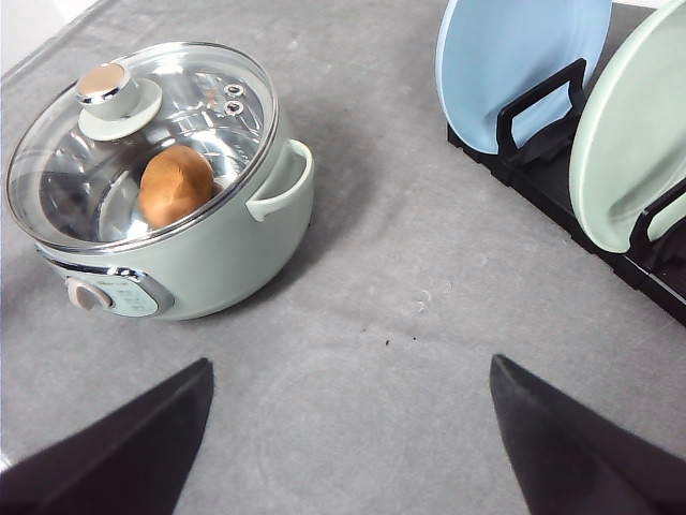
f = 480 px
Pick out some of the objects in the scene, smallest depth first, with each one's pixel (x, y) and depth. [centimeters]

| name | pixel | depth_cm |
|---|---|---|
| light green plate | [629, 146] | 38.6 |
| brown bread roll | [178, 180] | 43.5 |
| light blue plate | [489, 53] | 45.0 |
| light green electric pot | [73, 177] | 47.1 |
| black dish rack | [538, 170] | 48.5 |
| glass lid | [148, 143] | 52.1 |

